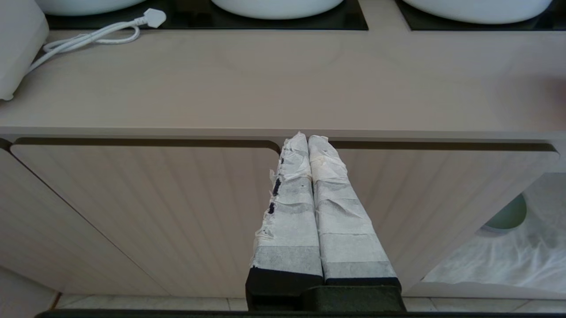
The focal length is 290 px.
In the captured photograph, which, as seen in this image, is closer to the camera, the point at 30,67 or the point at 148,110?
the point at 148,110

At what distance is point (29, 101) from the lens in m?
0.43

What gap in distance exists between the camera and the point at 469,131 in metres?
0.39

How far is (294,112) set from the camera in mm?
411

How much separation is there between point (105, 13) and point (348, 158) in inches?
23.05

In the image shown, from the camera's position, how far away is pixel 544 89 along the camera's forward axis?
44.3 cm

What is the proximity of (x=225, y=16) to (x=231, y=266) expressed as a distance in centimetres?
62.1

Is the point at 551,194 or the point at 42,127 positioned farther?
the point at 551,194

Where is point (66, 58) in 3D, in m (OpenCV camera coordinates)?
(-0.379, -0.181, 0.501)

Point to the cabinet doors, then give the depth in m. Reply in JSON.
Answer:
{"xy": [146, 212], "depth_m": 0.571}

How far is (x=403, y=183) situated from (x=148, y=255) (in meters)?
0.65

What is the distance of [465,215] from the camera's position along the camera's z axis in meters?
0.55

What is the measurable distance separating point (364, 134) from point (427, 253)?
18.08 inches

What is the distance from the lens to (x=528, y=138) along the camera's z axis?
39.1cm

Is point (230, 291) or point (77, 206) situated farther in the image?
point (230, 291)

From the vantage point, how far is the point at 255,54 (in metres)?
0.51

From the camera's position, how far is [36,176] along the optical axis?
19.23 inches

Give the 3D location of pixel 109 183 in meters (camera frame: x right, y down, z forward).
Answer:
(-0.297, 0.036, 0.492)
